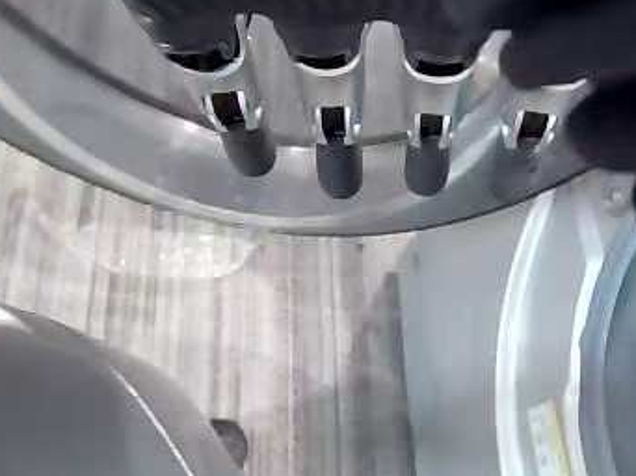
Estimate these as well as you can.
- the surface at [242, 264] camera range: 66 cm
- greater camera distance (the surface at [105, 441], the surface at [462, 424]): the surface at [462, 424]
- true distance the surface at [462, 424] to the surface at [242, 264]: 32 cm
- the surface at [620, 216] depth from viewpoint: 34 cm
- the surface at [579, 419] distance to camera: 35 cm
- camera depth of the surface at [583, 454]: 34 cm
